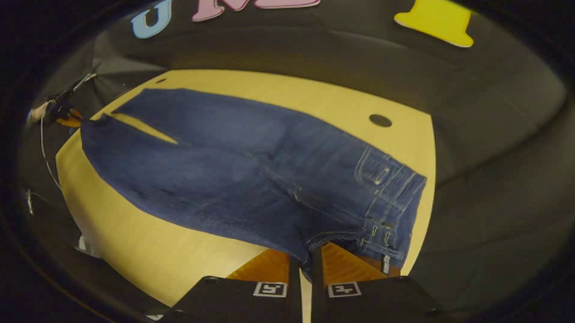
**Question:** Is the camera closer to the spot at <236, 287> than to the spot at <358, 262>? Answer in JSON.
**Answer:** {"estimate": true}

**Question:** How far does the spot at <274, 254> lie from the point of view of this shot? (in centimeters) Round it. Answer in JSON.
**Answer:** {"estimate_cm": 11}

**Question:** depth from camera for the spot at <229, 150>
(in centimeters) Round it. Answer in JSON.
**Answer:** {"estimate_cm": 26}

